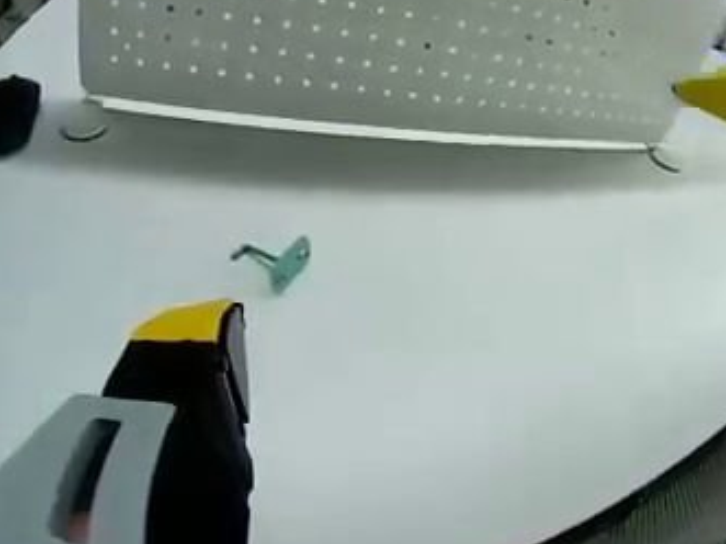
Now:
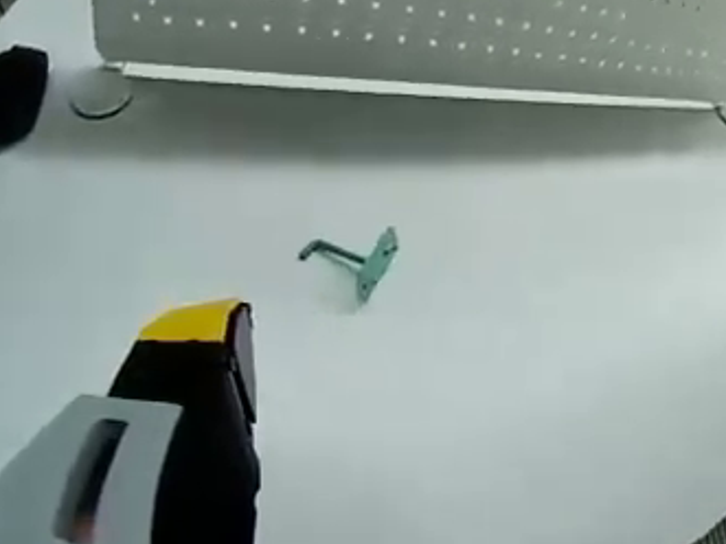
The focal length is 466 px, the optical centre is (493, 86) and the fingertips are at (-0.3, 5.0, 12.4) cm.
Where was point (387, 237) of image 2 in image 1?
[300, 243]
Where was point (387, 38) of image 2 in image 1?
[330, 85]
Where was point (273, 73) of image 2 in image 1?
[231, 113]
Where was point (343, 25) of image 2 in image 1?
[290, 73]
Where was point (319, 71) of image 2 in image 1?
[271, 112]
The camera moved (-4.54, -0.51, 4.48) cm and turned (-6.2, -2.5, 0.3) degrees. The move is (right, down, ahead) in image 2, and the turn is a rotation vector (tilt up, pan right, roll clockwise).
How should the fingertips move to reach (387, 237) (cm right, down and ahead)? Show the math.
In image 1: (300, 243)
Lens distortion: too large to triangulate
Estimated depth ≈ 22.5 cm
Right of the camera ≈ -5.4 cm
Down from the camera ≈ 7.7 cm
From the fingertips = (right, down, depth) − fingertips = (-5.4, 7.7, 22.5) − (-0.3, 5.0, 12.4) = (-5.1, 2.7, 10.1) cm
If I closed now, would that point be between the fingertips? no
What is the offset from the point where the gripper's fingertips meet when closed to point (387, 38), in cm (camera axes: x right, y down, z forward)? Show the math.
In image 1: (330, 85)
Lens distortion: too large to triangulate
Estimated depth ≈ 34.9 cm
Right of the camera ≈ -8.1 cm
Down from the camera ≈ -3.7 cm
From the fingertips = (right, down, depth) − fingertips = (-8.1, -3.7, 34.9) − (-0.3, 5.0, 12.4) = (-7.8, -8.7, 22.5) cm
If I closed now, would that point be between the fingertips? no
